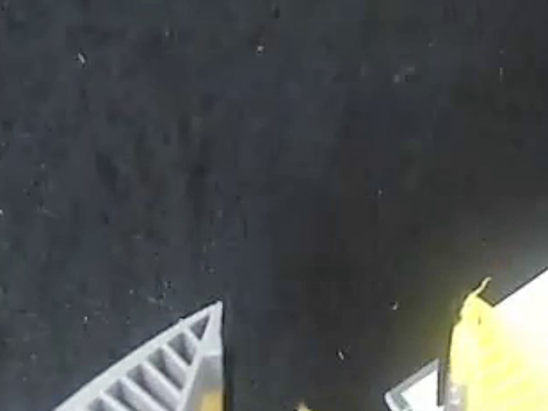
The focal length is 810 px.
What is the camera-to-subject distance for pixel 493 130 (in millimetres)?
168

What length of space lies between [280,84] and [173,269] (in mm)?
44

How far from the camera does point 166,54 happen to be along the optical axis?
0.168 m

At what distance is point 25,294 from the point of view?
0.167 m

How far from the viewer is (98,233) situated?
0.166m

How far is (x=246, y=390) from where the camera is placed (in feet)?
0.544

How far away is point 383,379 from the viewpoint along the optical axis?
6.51 inches

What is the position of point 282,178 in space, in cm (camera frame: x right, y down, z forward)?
(0.2, -0.6, 16.7)

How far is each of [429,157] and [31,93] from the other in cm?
8.3

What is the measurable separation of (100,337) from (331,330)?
0.047 meters

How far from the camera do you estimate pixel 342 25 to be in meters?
0.170

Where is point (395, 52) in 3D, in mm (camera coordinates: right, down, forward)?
(26, -32, 169)

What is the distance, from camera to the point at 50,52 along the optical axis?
167mm

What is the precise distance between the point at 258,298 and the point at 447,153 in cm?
5.0

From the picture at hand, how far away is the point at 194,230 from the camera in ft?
0.545

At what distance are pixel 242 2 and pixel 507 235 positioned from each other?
7.4 centimetres

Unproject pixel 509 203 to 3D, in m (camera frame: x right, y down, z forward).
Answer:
(0.049, 0.000, 0.167)
